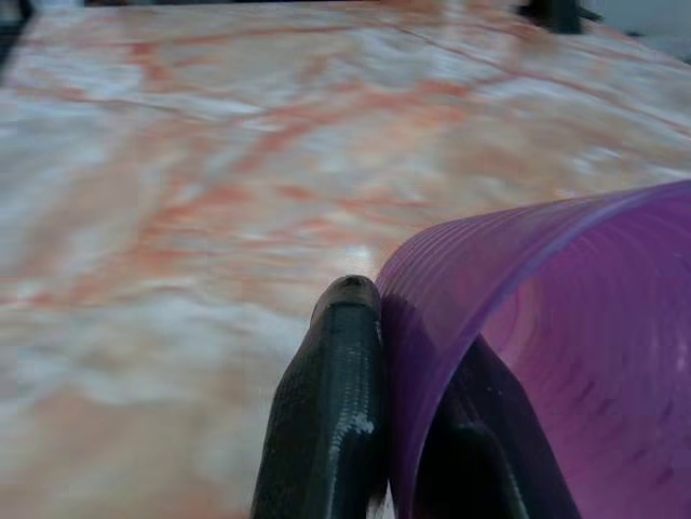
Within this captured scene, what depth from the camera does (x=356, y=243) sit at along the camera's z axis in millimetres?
311

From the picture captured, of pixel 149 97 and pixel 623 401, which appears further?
pixel 149 97

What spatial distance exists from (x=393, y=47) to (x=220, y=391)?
1.827ft

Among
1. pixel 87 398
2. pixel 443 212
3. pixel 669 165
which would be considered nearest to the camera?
pixel 87 398

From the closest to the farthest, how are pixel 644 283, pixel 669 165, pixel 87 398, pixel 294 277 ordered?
pixel 644 283 → pixel 87 398 → pixel 294 277 → pixel 669 165

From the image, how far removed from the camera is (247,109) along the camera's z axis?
0.451 meters

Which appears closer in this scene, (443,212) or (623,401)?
(623,401)

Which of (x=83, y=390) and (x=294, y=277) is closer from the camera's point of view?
(x=83, y=390)

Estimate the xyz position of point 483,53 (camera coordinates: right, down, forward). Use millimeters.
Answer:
(183, -290, 611)

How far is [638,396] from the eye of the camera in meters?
0.111

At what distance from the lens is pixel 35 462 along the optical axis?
0.645 feet

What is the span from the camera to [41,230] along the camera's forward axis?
0.308 metres

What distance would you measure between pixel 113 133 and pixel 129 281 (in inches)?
8.04

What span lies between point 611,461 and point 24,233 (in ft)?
1.195

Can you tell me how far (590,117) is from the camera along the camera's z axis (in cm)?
48.0

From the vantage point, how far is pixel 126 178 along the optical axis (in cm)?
35.7

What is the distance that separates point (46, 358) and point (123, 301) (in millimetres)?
49

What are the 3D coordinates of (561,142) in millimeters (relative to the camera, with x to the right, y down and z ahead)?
(209, -118, 434)

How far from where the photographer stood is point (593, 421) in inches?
4.55

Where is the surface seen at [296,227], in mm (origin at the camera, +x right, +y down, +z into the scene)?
(-41, -24, 320)

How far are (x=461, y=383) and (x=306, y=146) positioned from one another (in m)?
0.368

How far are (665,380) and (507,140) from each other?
36.1 cm

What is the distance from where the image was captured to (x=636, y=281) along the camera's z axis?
0.108m
